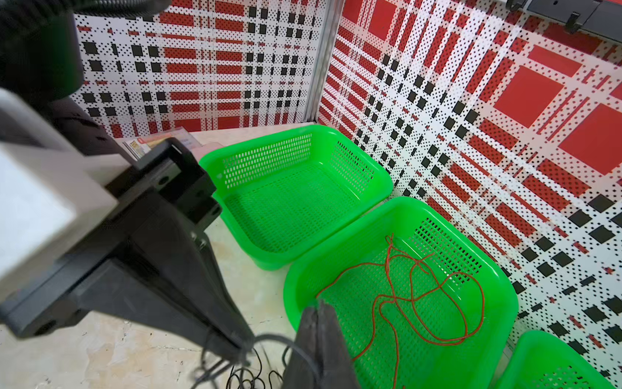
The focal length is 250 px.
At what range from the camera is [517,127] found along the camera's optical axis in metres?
0.42

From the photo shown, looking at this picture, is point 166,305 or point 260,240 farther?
point 260,240

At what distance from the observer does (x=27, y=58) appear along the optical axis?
0.360 feet

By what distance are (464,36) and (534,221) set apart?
1.112ft

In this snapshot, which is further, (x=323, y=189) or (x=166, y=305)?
(x=323, y=189)

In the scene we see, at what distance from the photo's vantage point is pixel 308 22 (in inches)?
27.41

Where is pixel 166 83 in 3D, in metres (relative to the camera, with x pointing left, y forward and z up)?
(0.361, 0.625, 0.262)

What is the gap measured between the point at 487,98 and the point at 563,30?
0.407 feet

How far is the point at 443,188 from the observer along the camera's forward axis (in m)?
0.56

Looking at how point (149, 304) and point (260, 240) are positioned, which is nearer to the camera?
point (149, 304)

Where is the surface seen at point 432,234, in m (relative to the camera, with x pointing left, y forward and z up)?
(-0.260, 0.526, -0.079)

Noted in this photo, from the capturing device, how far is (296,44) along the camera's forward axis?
2.362ft

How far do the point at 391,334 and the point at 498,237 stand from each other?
28.5 cm

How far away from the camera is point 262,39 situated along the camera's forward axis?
0.67m

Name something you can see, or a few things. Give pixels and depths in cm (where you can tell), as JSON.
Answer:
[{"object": "green basket", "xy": [290, 292], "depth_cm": 34.1}, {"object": "red cable", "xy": [412, 298]}]

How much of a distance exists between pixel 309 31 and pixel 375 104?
11.25 inches

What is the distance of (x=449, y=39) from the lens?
470 mm

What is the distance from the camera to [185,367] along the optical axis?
1.130 feet
